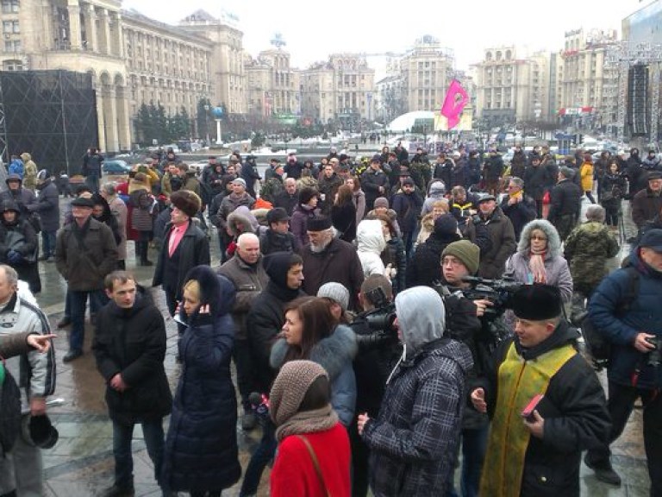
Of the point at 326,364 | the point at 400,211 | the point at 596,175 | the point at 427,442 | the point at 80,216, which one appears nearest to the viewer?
the point at 427,442

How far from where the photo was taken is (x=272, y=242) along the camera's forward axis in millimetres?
6156

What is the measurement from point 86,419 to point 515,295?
4040 mm

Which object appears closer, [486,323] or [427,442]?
[427,442]

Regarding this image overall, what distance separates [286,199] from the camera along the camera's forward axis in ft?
33.9

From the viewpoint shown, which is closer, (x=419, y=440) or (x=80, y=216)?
(x=419, y=440)

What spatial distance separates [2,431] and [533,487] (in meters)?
2.82

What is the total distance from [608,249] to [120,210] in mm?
6220

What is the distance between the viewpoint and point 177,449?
3635 mm

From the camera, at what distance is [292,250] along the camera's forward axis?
6.29m

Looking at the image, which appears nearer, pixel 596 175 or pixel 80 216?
pixel 80 216

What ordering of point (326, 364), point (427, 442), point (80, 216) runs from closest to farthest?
point (427, 442) < point (326, 364) < point (80, 216)

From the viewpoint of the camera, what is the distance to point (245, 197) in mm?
9117

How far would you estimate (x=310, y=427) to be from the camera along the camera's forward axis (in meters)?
2.47

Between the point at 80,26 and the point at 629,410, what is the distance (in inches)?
2604

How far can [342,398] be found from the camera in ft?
10.8

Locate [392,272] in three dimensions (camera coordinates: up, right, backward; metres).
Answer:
(-0.23, 0.60, -6.16)

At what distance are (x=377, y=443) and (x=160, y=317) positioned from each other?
1971 millimetres

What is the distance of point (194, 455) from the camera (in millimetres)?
3613

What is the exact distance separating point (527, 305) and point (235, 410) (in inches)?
73.7

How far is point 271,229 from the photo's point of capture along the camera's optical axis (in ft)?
20.4

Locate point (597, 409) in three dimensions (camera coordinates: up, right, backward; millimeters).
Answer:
(-701, 1163, -2770)

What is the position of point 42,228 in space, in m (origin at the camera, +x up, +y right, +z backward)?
(0.36, -5.07, -11.18)
